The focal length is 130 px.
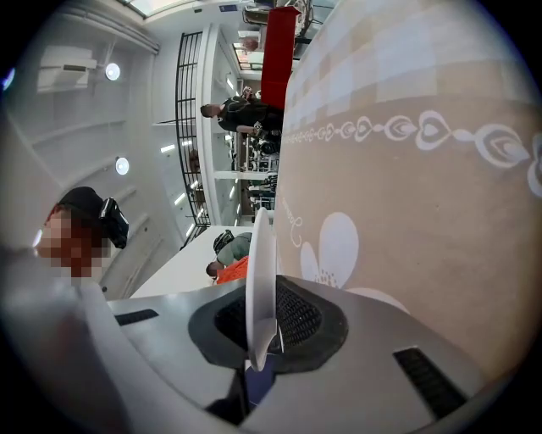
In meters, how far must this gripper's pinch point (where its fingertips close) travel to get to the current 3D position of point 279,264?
0.274

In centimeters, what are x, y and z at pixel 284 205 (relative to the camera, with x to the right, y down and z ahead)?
(3.0, -1.9, 32.9)

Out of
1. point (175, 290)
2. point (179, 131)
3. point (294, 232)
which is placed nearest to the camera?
point (294, 232)

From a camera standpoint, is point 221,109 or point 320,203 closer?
point 320,203

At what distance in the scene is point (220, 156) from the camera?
185.37 inches

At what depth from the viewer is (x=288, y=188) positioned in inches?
11.33

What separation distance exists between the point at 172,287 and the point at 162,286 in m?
0.238

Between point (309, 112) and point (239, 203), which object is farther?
point (239, 203)

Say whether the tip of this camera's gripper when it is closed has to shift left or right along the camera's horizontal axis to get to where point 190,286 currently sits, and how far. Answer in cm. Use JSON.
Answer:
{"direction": "left", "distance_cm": 152.6}

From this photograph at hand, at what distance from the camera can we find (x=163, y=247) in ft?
19.071

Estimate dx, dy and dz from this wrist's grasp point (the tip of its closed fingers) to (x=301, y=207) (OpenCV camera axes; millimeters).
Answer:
(54, -62, 98)

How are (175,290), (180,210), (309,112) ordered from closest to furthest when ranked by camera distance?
1. (309,112)
2. (175,290)
3. (180,210)

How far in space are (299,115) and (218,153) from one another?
5146mm

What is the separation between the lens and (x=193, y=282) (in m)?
2.063

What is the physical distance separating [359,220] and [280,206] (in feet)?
0.934

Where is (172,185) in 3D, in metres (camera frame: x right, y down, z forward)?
(-5.389, -1.496, 5.801)

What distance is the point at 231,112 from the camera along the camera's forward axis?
131.8 cm

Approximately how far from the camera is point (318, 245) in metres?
0.146

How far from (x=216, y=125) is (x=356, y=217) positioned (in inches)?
206.48

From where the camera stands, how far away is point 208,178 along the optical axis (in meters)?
4.318

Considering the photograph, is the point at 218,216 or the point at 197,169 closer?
the point at 197,169

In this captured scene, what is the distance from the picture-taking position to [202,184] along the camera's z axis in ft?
14.393

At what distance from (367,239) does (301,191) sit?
0.451 feet

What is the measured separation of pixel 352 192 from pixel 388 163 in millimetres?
36

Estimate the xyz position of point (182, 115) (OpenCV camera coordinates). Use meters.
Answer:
(-3.070, -3.320, 3.206)

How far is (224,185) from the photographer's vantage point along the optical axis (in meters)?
5.892

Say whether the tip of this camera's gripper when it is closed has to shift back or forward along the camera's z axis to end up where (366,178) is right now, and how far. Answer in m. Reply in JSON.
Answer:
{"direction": "back", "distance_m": 0.024}
